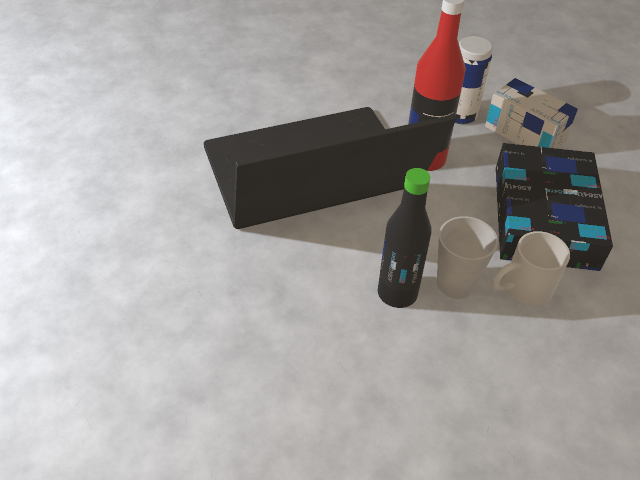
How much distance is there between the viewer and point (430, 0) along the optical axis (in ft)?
5.137

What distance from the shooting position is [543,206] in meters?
1.040

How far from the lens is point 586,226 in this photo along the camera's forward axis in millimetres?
1014

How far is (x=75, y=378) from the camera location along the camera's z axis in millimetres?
891

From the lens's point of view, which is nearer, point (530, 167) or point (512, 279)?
point (512, 279)

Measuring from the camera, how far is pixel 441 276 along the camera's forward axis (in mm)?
974

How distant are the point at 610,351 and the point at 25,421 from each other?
2.560 feet

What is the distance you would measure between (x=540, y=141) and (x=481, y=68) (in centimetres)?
16.5

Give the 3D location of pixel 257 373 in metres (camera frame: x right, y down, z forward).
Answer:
(-0.083, 0.178, 0.902)

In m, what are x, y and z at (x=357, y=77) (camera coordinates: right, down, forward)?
(0.075, -0.326, 1.357)

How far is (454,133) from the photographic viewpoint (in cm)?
124.6

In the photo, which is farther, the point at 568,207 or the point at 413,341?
the point at 568,207

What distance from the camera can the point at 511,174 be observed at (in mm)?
1087

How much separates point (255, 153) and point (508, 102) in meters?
0.454

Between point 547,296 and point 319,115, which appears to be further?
point 319,115

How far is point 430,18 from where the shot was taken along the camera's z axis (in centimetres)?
151.3

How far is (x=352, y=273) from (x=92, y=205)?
0.441 m
